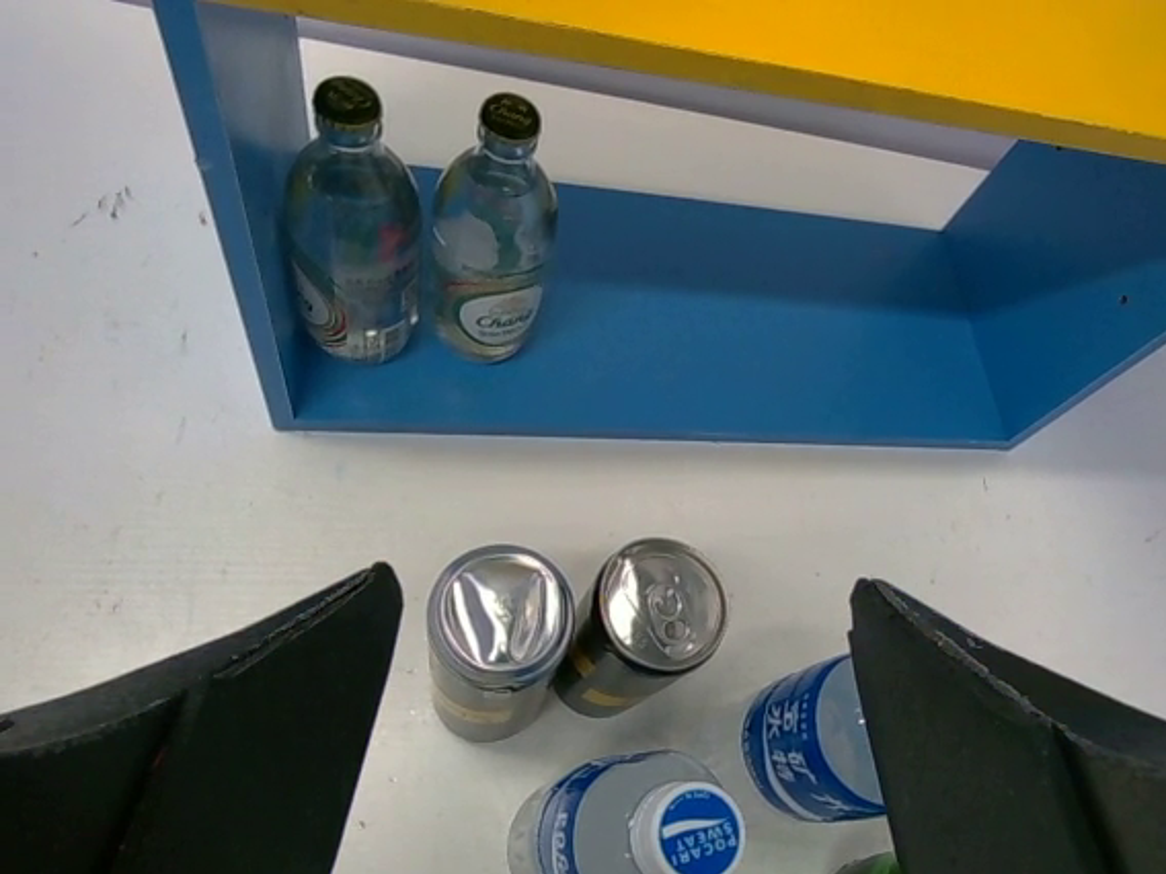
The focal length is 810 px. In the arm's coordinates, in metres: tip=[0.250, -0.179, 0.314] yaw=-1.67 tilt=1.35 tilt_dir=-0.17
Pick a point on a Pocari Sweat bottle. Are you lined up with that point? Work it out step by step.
Pocari Sweat bottle: at (627, 846)
Going straight down, the gripper lands at: (458, 781)
Gap right in the picture ≈ 0.039 m
Gap up in the picture ≈ -0.037 m
Picture right, in the arm's axes = (cos(yaw), sin(yaw)) = (cos(-1.67), sin(-1.67)) = (-0.099, -0.995)
Picture up, in the arm's axes = (-sin(yaw), cos(yaw)) = (0.995, -0.099)
Move = gap right · picture right + gap up · picture up = 0.039 · (-0.099, -0.995) + (-0.037) · (0.995, -0.099) = (-0.041, -0.035) m
Goal = tip + move = (0.250, -0.179) + (-0.041, -0.035) = (0.209, -0.214) m
Distance to move = √((-0.041)² + (-0.035)²) = 0.054 m
Lined up (within 0.02 m)? 0.054 ≥ 0.02, so no
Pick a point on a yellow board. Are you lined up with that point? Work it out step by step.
Yellow board: at (1119, 76)
Going straight down, the gripper lands at: (458, 781)
Gap right in the picture ≈ 0.216 m
Gap up in the picture ≈ 0.262 m
Picture right, in the arm's axes = (cos(yaw), sin(yaw)) = (cos(-1.67), sin(-1.67)) = (-0.099, -0.995)
Picture up, in the arm's axes = (-sin(yaw), cos(yaw)) = (0.995, -0.099)
Move = gap right · picture right + gap up · picture up = 0.216 · (-0.099, -0.995) + 0.262 · (0.995, -0.099) = (0.239, -0.241) m
Goal = tip + move = (0.250, -0.179) + (0.239, -0.241) = (0.489, -0.420) m
Distance to move = √(0.239² + (-0.241)²) = 0.339 m
Lined up (within 0.02 m)? 0.339 ≥ 0.02, so no
